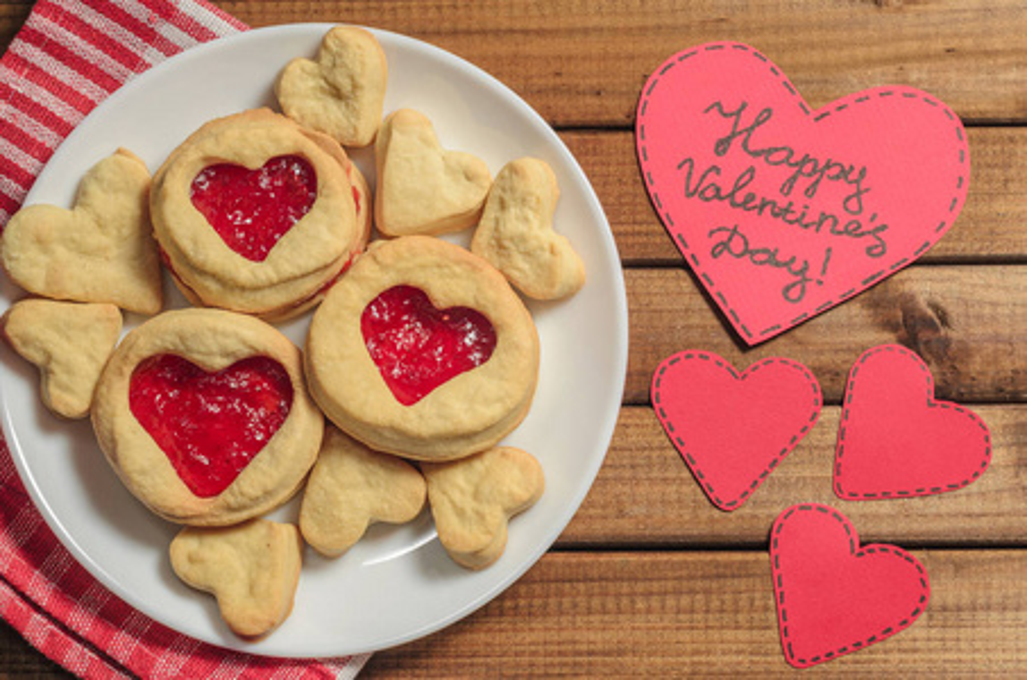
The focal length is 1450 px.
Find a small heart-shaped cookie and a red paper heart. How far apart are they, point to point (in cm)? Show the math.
Small heart-shaped cookie: pixel (529, 232), depth ≈ 50.2 cm
Red paper heart: pixel (792, 182), depth ≈ 54.6 cm
Offset in the image plane ≈ 10.2 cm
Depth offset = 54.6 - 50.2 = 4.4 cm
Straight-line distance = √(offset in the image plane² + depth offset²) = √(10.2² + 4.4²) = 11.1 cm
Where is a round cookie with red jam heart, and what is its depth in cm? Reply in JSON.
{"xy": [422, 352], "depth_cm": 49.8}
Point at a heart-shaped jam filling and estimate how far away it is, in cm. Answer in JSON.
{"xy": [209, 415], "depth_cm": 49.8}
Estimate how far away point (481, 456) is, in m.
0.507
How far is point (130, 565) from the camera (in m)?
0.514
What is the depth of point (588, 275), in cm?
51.3
